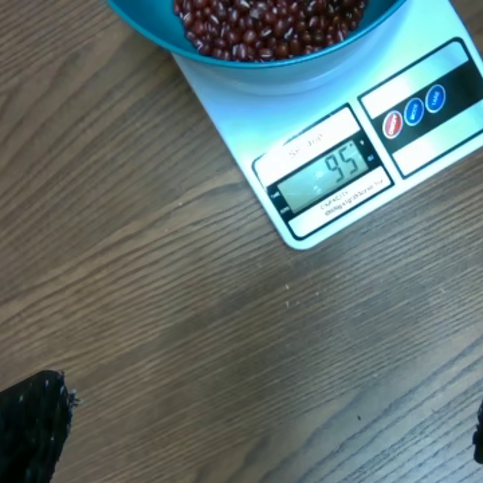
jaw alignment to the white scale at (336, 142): 32 mm to the right, then 12 mm up
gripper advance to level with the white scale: 186 mm
